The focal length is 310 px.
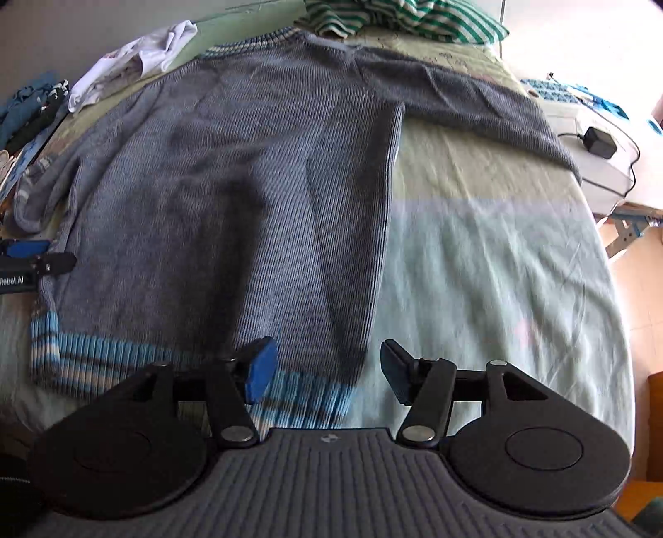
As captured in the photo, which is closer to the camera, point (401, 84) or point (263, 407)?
point (263, 407)

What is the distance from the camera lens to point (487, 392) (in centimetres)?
6.9

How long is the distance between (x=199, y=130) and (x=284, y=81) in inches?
4.28

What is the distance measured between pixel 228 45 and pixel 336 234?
1.226ft

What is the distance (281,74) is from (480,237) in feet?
0.911

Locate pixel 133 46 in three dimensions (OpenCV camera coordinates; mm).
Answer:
(-394, -447, 404)

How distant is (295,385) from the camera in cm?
15.8

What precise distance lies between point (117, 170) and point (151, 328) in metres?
0.172

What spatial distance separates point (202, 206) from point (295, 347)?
0.132 m

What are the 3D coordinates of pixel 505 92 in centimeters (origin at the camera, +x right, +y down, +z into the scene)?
(19.8, -20.0, 26.6)

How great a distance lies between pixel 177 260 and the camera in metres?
0.202

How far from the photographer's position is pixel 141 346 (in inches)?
6.95

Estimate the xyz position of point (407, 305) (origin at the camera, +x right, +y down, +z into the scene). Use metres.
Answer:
(0.047, 0.022, 0.182)

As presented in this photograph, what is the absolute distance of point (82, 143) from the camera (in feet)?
0.965

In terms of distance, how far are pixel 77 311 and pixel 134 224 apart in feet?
0.297

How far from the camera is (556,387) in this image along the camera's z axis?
0.146 meters

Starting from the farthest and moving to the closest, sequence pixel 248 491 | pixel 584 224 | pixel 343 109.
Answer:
pixel 343 109
pixel 584 224
pixel 248 491

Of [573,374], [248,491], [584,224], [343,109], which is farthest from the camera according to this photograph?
[343,109]

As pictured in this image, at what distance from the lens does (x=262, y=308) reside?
0.574 feet

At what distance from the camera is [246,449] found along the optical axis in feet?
0.170

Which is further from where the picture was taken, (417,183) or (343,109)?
(343,109)

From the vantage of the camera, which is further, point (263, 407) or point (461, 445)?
point (263, 407)

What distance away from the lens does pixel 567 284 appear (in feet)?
0.572
